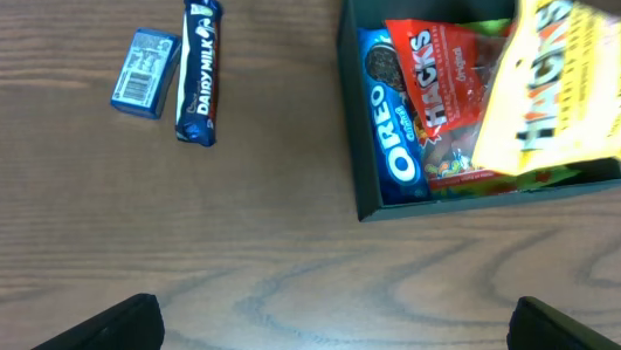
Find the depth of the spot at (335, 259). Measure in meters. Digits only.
0.337
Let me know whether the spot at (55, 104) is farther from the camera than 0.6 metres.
no
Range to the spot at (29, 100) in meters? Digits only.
0.366
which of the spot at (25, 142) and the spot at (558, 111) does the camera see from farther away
spot at (25, 142)
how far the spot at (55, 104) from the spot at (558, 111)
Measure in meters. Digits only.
0.407
